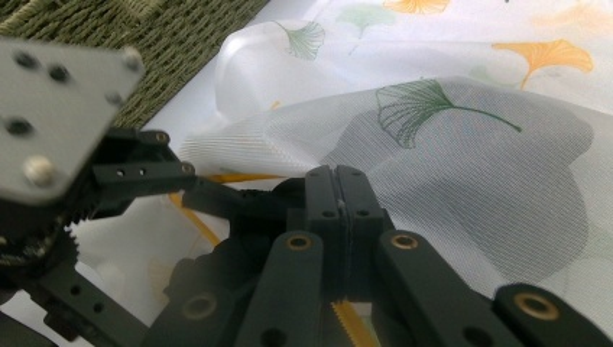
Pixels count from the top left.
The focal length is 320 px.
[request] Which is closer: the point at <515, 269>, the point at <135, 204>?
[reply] point at <515, 269>
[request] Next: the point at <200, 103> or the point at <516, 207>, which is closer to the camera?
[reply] point at <516, 207>
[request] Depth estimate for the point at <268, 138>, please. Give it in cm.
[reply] 17.0
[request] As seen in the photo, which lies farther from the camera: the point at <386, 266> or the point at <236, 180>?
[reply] point at <236, 180>
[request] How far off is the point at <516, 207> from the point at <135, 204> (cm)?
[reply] 27.7
